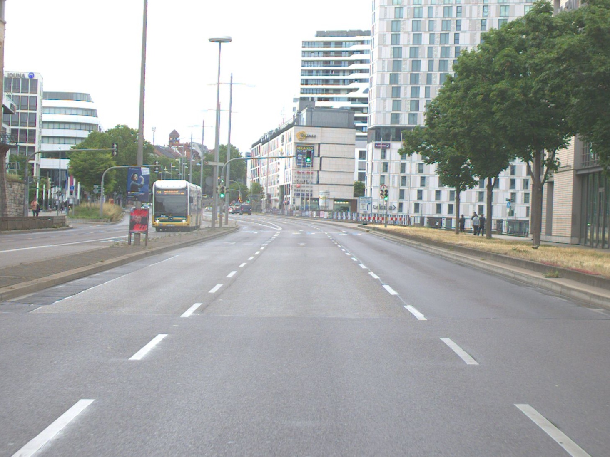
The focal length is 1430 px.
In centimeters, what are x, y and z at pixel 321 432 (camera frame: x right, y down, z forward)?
(11, 140, 983)

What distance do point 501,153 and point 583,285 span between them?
46.2 metres

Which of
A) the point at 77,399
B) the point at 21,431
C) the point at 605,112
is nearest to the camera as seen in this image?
the point at 21,431

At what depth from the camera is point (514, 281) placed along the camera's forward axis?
1235 inches

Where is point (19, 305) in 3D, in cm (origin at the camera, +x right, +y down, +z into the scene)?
(-438, 117, 2189)

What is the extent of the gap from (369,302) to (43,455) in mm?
15321

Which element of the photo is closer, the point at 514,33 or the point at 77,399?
the point at 77,399

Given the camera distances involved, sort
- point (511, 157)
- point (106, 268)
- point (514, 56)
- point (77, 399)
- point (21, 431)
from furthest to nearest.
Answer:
point (511, 157) → point (514, 56) → point (106, 268) → point (77, 399) → point (21, 431)

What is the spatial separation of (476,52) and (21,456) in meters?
51.5

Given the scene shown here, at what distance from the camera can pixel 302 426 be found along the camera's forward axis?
1014cm

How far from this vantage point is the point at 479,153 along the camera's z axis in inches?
2990

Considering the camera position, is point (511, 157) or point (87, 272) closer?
point (87, 272)

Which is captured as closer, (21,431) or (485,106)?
(21,431)

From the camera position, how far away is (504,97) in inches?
2273

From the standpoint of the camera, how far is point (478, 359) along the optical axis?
14.8 m

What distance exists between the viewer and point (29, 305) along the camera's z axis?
21925 millimetres

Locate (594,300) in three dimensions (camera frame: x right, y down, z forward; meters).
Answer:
(5.14, 1.27, 25.28)

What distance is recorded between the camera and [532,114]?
184 ft

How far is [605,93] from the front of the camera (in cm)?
4384

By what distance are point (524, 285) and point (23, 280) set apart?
1043 cm

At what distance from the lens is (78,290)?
26.0m

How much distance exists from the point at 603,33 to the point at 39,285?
2133 cm

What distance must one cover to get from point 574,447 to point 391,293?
687 inches
